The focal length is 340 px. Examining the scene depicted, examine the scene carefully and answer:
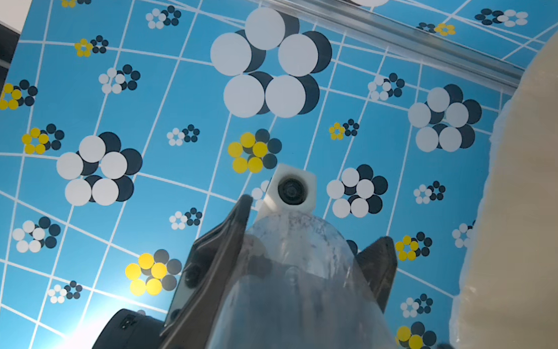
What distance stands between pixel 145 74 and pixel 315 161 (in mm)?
363

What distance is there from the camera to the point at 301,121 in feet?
2.134

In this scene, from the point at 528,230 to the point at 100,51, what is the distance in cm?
72.3

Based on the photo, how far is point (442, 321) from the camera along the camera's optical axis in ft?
2.087

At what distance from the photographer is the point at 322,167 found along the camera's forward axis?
64.8 centimetres

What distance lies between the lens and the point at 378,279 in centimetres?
14.0

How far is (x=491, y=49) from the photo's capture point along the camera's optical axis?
1.971ft

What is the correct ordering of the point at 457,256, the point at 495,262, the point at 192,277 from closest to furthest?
1. the point at 192,277
2. the point at 495,262
3. the point at 457,256

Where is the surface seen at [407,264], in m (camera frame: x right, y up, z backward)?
(0.253, -0.164, -0.641)

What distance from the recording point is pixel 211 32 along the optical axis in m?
0.657

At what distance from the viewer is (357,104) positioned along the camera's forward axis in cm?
64.7

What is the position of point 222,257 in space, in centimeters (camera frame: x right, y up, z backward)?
(-2.1, -3.1, -13.4)

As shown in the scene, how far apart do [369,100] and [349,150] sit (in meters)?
0.100

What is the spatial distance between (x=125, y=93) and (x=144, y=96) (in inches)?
1.41

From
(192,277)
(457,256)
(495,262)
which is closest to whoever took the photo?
(192,277)

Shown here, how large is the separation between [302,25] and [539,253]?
56.6 cm

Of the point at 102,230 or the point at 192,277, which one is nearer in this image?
the point at 192,277

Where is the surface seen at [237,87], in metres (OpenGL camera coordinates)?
(-0.077, 0.157, -0.656)

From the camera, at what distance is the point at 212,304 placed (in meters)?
0.139

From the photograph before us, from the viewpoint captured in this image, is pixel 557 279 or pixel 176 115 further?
pixel 176 115

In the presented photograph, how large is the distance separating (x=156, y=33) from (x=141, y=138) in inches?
7.52

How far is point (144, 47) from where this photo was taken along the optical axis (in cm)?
66.1
